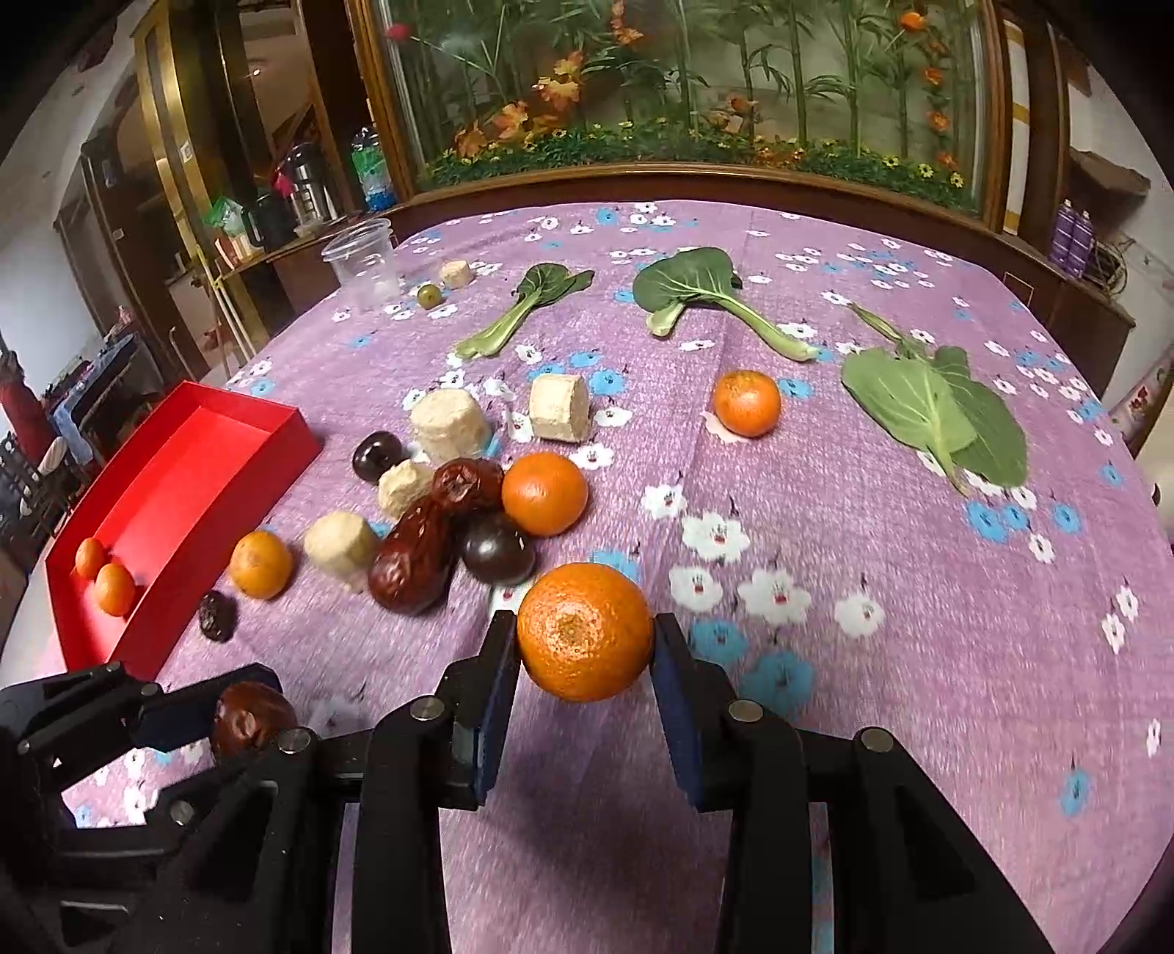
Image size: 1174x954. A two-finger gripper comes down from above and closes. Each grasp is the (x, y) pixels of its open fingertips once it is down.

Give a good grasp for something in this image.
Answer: [[244, 619], [294, 529]]

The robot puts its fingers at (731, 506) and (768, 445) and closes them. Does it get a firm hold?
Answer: No

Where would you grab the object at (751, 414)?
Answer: [[681, 394], [805, 454]]

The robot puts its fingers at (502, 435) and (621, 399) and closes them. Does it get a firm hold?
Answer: Yes

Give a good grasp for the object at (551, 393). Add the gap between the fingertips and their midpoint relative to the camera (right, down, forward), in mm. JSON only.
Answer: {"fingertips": [[514, 432], [615, 412]], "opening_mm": 51, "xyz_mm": [-8, -42, 219]}

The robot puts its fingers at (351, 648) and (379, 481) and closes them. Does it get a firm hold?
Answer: No

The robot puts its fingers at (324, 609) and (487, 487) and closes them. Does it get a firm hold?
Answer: No

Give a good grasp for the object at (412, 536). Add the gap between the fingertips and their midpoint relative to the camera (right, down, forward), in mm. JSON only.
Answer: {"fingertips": [[499, 456], [505, 634]], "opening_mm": 90, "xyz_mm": [-32, 10, 178]}

